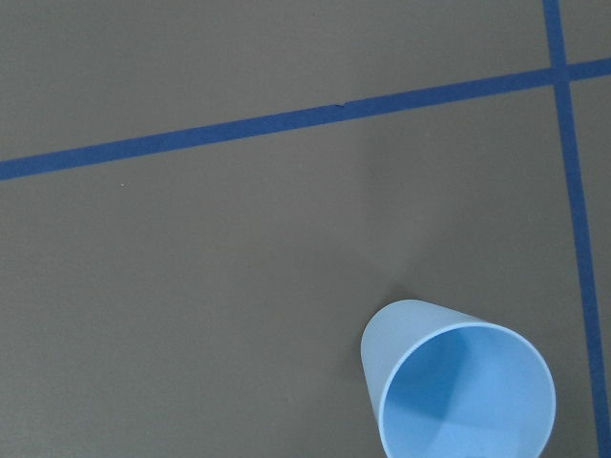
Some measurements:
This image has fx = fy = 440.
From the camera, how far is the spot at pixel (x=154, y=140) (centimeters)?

24.5cm

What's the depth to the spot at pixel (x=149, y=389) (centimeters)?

25.6cm

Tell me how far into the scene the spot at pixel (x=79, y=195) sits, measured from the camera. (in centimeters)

24.4cm

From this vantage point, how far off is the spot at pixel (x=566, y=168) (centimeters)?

26.9cm

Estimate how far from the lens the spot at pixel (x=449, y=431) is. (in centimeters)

22.7cm

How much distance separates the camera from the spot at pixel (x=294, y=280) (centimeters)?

25.9cm

